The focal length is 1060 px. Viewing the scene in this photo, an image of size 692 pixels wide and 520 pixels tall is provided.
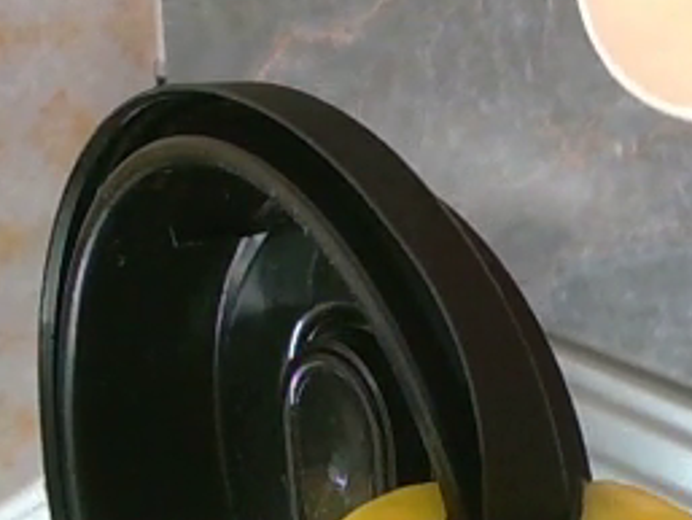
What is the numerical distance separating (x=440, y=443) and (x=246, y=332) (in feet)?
0.209

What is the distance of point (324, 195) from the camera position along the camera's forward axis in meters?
0.098

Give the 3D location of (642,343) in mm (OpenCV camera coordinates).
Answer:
(131, 38, 462)

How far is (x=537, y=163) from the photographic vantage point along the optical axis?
19.04 inches

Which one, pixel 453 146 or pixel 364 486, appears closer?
pixel 364 486

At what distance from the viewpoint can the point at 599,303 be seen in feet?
1.560

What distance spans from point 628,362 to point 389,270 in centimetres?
40.1

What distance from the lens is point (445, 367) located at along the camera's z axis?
0.289 ft

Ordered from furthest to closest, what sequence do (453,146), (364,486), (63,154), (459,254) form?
(63,154)
(453,146)
(364,486)
(459,254)

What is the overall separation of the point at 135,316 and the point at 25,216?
67.5 cm

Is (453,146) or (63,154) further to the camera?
(63,154)

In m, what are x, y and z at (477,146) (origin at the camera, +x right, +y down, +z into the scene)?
(0.064, -0.055, 0.512)

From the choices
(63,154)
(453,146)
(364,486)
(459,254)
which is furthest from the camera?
(63,154)

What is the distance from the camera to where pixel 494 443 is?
0.272 ft

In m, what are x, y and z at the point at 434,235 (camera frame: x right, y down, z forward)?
(0.008, -0.002, 0.089)

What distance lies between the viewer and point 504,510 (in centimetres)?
8.3

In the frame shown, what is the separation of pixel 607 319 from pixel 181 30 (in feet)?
1.196

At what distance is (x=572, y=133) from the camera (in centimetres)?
46.2

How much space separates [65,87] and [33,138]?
1.64 inches

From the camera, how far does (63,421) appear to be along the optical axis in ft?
0.486

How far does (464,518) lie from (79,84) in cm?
74.5

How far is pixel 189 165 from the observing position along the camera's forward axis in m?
0.119
